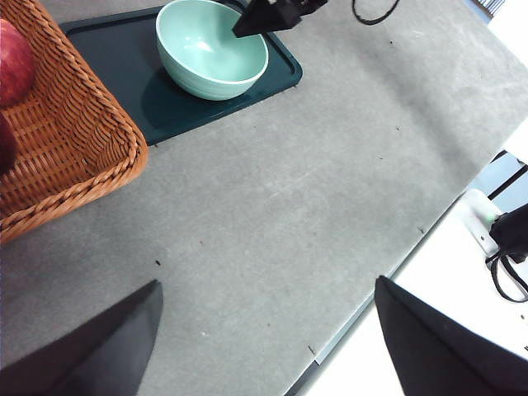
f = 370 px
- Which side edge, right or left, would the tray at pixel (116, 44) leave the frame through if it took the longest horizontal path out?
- Right.
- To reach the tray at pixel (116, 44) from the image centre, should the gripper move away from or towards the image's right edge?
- Away from.
